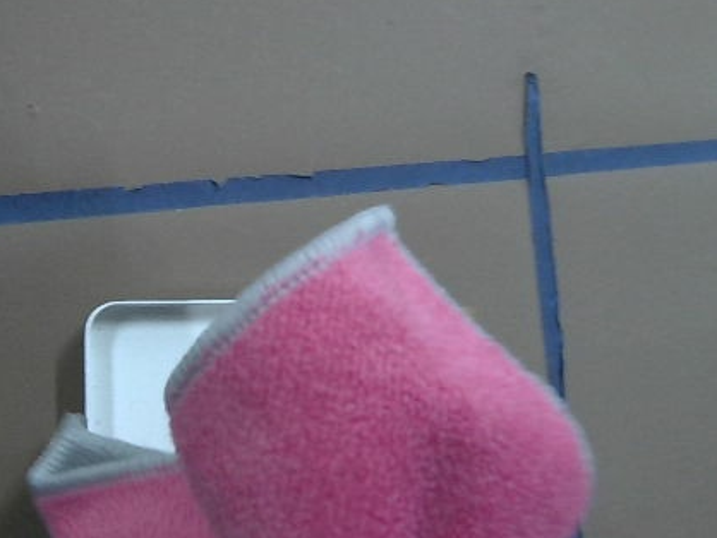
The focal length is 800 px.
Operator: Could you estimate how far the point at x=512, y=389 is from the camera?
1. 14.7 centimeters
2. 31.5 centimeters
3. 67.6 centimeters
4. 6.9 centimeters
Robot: 1.
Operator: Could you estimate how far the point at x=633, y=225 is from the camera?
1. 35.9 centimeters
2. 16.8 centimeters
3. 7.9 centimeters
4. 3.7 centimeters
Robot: 1.
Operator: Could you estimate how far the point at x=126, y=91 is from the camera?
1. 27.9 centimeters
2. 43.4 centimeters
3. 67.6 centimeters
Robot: 1.
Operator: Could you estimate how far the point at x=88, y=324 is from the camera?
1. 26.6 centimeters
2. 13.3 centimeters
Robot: 1.
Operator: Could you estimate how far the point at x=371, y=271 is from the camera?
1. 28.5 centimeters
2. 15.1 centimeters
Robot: 2.
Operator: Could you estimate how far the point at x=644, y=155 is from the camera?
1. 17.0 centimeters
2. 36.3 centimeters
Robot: 2.
